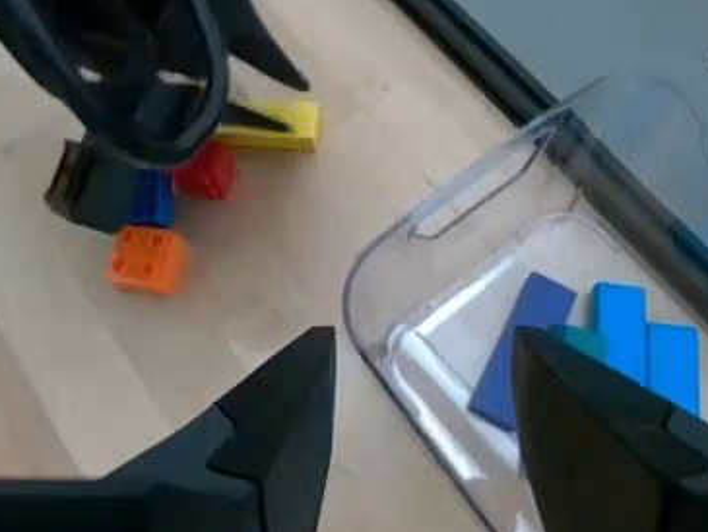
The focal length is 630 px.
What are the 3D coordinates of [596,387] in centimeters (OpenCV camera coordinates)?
(3.1, 1.5, 8.0)

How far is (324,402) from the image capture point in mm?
91

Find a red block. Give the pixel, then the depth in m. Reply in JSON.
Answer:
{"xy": [202, 175], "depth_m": 0.342}

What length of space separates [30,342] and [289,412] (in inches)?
12.34

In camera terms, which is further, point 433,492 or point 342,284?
point 342,284

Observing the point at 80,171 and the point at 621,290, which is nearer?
the point at 80,171

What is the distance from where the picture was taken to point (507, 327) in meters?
0.314

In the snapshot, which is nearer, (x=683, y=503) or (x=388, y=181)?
(x=683, y=503)

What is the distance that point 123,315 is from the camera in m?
0.341

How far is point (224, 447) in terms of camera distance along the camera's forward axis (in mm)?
65

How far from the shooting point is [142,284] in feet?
1.078

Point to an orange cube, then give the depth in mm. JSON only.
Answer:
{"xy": [146, 255], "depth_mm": 331}

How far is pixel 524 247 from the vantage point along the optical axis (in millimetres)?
341

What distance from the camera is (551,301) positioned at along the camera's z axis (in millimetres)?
313

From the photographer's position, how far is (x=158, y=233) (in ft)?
1.090

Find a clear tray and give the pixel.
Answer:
(423, 356)

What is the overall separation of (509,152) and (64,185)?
0.188 metres

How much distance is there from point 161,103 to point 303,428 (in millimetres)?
215

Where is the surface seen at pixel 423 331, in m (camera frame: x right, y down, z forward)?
(0.036, 0.034, 0.330)

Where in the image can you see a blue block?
(146,197)

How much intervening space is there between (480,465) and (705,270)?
15.1cm
